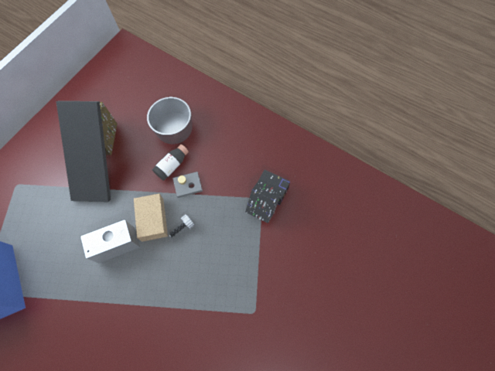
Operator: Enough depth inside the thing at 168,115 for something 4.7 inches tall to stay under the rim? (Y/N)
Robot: N
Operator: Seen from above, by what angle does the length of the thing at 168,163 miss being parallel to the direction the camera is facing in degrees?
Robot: 44°
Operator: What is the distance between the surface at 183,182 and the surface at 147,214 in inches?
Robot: 5.0 inches
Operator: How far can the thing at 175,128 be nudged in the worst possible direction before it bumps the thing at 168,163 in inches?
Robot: 0.7 inches
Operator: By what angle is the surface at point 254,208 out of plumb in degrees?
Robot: 30°
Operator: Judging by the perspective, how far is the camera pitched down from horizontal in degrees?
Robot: 69°
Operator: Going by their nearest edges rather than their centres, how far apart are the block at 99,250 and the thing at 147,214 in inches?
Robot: 0.3 inches
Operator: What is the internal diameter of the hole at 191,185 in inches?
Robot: 0.7 inches
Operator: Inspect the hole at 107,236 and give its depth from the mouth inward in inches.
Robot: 0.7 inches
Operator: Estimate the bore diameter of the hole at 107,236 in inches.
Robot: 1.1 inches
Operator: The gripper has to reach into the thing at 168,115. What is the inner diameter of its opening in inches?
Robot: 4.4 inches
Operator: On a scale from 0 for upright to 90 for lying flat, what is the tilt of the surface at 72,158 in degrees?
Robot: 51°
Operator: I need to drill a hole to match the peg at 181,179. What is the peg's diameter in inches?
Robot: 0.8 inches
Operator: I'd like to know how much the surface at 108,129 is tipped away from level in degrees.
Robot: 90°
